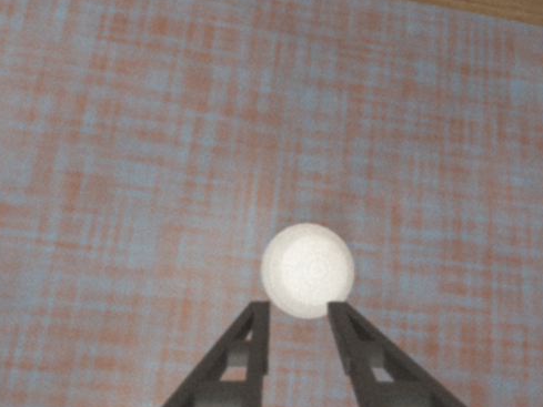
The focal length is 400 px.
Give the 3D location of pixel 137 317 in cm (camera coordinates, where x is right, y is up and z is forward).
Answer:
(-6.0, -5.1, 18.2)

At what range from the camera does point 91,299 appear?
0.181 m

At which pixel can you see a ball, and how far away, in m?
(307, 270), 0.154 m

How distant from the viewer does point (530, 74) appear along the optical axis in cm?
22.7

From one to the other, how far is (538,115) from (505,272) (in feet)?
0.300

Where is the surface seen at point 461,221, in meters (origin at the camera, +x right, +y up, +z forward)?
(0.098, -0.009, 0.207)

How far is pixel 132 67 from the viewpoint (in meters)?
0.201

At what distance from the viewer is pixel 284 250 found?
0.525ft

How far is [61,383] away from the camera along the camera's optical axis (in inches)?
6.85

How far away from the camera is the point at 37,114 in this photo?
0.191 m

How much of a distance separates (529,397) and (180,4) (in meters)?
0.263

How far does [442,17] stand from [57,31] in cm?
20.8

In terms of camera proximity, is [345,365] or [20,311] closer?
[345,365]

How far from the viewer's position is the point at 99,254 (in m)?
0.184

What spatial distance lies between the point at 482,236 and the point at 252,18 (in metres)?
0.167

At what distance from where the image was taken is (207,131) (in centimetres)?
20.0
